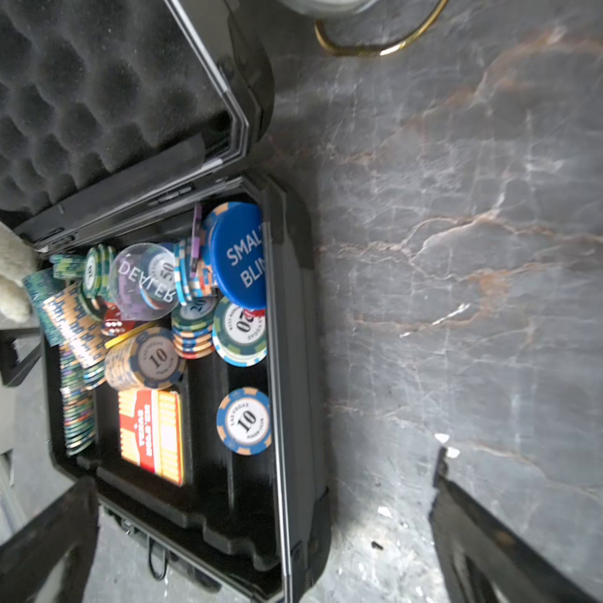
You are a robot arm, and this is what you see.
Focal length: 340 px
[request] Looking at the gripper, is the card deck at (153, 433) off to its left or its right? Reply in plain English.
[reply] From the hand's current position, the card deck at (153, 433) is to the left.
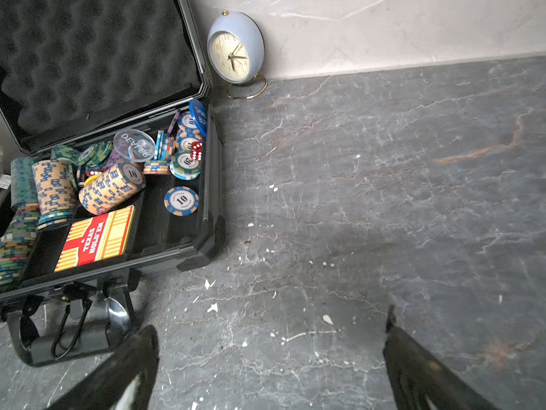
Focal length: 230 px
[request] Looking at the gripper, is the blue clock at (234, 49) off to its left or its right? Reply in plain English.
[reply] From the hand's current position, the blue clock at (234, 49) is to the left.
